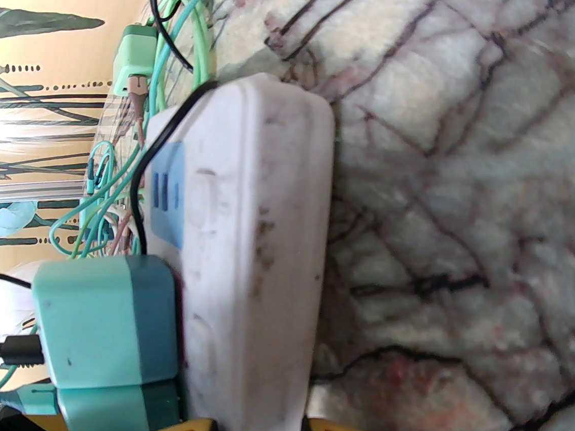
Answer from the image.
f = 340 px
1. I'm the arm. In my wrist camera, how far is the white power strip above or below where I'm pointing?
60 millimeters up
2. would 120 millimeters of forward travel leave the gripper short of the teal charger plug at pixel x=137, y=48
yes
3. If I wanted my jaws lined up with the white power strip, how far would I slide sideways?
8 millimeters to the left
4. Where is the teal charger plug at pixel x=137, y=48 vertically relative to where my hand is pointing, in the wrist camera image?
112 millimeters up
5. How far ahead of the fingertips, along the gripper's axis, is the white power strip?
approx. 14 millimeters
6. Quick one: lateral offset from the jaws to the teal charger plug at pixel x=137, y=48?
91 millimeters to the left
